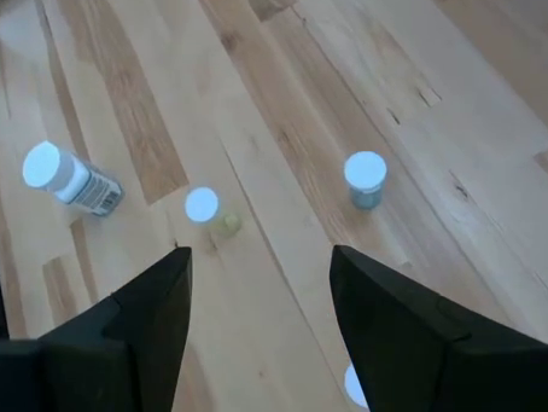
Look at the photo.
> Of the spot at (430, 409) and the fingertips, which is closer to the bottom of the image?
the spot at (430, 409)
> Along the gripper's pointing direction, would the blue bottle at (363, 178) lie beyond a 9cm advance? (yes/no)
yes
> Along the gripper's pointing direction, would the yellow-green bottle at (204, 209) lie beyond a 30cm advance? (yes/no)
no
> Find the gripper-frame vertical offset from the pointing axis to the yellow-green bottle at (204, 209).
down 5.4cm
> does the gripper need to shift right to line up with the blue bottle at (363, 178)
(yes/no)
yes
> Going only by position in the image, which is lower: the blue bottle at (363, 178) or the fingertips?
the fingertips
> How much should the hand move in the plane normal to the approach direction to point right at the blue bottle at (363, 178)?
right 7.9cm, down 2.3cm
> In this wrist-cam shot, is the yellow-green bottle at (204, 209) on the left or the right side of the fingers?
left
